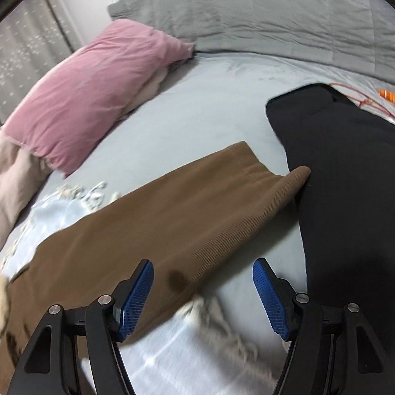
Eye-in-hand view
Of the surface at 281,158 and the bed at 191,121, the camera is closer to the surface at 281,158.
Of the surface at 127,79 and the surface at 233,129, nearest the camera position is the surface at 233,129.
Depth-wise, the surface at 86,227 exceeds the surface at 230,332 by 8.3 cm.
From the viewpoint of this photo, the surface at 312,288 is 11.0 cm away.
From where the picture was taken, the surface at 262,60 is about 45.7 cm away.
